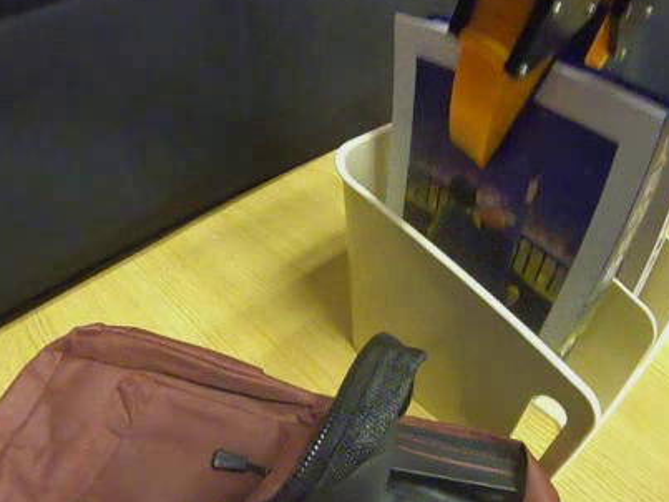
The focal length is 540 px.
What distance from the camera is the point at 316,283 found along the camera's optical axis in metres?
0.514

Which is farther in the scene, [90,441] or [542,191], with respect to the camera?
[90,441]

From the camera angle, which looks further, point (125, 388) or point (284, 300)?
point (284, 300)

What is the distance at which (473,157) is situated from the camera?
26.9 cm

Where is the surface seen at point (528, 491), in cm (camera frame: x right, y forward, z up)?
(13.3, 29.2, -16.6)

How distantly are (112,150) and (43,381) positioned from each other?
0.785ft

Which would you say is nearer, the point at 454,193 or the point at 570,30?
the point at 570,30

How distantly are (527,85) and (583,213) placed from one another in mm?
71

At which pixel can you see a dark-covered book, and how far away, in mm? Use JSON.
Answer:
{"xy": [517, 205], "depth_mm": 265}

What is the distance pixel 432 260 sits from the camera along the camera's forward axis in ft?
1.022

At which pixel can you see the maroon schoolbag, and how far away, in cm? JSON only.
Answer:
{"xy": [93, 454], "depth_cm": 27.6}

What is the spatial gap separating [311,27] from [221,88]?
121mm

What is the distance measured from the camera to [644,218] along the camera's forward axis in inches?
12.11

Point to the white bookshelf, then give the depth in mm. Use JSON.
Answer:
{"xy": [450, 336], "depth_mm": 336}

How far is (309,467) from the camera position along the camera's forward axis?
0.440 ft

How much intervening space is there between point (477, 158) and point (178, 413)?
24.1 centimetres

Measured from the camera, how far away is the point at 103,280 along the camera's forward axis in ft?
1.682

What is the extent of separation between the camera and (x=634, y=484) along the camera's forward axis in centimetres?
32.9

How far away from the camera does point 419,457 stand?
304 millimetres

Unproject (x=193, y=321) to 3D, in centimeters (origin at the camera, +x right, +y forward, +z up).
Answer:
(-13.0, 47.5, -7.4)
